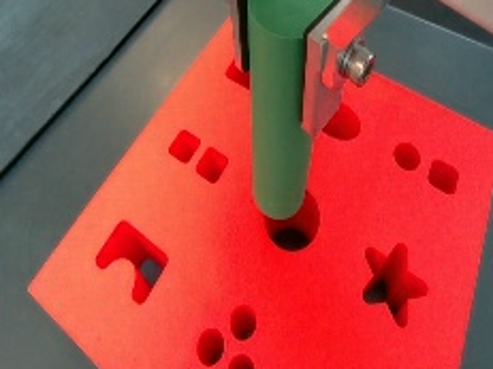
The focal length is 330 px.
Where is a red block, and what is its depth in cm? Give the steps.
Location: (197, 306)
Endpoints: (96, 193), (468, 314)
Size in the image = √((468 - 96)² + (314 - 193)²) = 391 px
Actual size ≈ 23.4 cm
Depth = focal length · actual size / size in the image = 330 · 23.4 / 391 = 19.7 cm
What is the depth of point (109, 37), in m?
0.350
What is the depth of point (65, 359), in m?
0.224
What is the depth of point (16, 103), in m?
0.299
